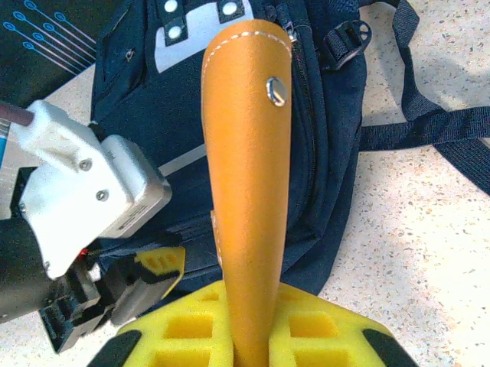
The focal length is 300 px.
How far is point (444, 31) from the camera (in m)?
0.26
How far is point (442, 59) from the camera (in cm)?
25.2
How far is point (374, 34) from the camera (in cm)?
29.1
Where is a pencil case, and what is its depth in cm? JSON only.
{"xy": [245, 153], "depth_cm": 5.9}
